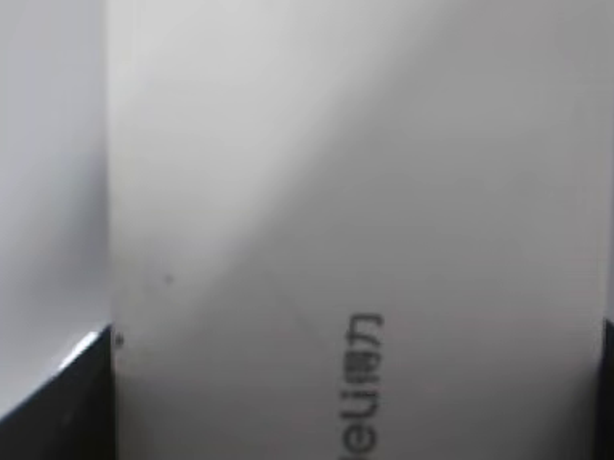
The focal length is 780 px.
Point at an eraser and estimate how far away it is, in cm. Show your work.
Position in the image: (359, 230)
Edges: (109, 230), (609, 230)
Size in the image = 609 - 109 = 500 px
Physical size ≈ 6.1 cm
Depth = focal length · physical size / size in the image = 780 · 6.1 / 500 = 9.5 cm
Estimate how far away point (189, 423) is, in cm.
9.7
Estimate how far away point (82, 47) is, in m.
0.128
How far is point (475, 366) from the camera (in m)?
0.096
